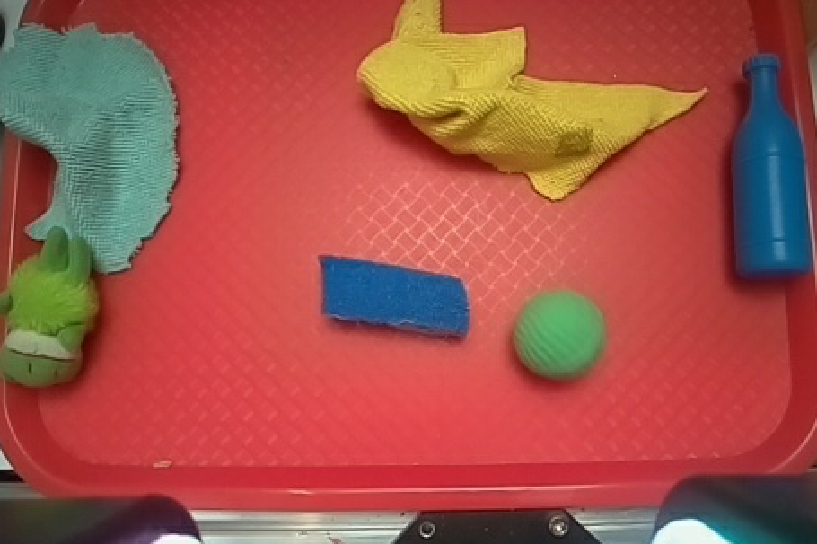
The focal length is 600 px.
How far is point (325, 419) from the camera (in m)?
0.291
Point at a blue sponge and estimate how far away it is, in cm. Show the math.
Position in the image: (390, 293)
Endpoints: (321, 285), (470, 310)
Span in the image = sqrt((470 - 321)^2 + (310 - 285)^2) = 151 px
Actual span ≈ 7.2 cm
Depth = focal length * actual span / span in the image = 600 * 7.2 / 151 = 28.6 cm
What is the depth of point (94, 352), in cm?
29.8
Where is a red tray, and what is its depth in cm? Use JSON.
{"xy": [227, 401], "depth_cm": 29.3}
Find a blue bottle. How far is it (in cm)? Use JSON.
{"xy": [773, 194], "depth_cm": 27.1}
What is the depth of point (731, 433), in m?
0.287
